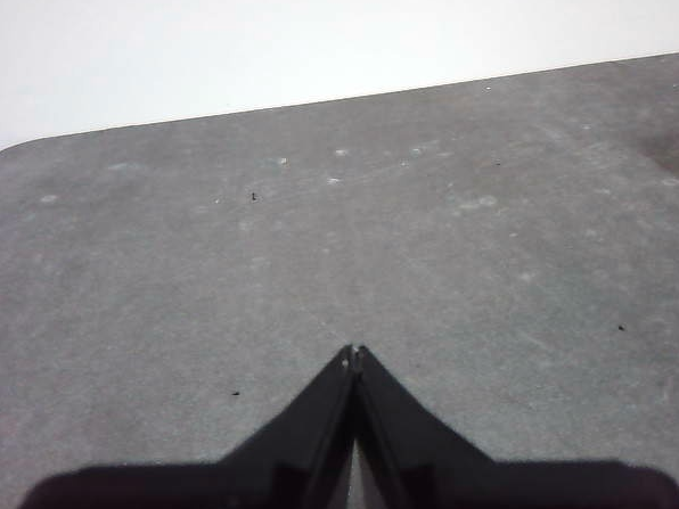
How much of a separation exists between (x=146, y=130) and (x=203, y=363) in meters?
0.48

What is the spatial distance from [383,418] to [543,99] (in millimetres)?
621

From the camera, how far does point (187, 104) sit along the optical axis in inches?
27.42

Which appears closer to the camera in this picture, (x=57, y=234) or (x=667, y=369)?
(x=667, y=369)

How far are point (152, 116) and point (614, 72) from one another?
2.021 ft

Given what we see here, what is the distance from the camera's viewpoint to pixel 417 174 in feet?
1.60

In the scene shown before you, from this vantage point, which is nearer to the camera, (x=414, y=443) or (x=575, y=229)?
(x=414, y=443)

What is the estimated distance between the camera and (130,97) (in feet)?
2.25

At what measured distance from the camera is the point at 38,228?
48.3 cm

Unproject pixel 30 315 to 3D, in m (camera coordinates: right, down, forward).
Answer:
(-0.214, 0.043, 0.366)

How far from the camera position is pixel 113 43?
2.129 ft

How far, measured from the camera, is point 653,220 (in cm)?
37.7

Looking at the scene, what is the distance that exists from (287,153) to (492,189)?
0.775ft

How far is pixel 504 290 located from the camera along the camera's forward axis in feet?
1.08

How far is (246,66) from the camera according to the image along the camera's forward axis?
2.225ft

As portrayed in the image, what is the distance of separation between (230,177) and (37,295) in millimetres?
213

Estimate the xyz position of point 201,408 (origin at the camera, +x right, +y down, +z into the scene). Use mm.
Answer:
(-73, 81, 276)

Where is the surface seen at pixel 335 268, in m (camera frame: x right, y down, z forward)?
(-0.003, 0.010, 0.373)

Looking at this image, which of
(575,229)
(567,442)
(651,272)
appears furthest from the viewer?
(575,229)

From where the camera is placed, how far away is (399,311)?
1.061 ft

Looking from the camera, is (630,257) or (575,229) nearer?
(630,257)

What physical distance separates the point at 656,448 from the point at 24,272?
438mm

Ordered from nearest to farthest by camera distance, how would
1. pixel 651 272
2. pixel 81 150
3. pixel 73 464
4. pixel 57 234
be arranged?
pixel 73 464 → pixel 651 272 → pixel 57 234 → pixel 81 150
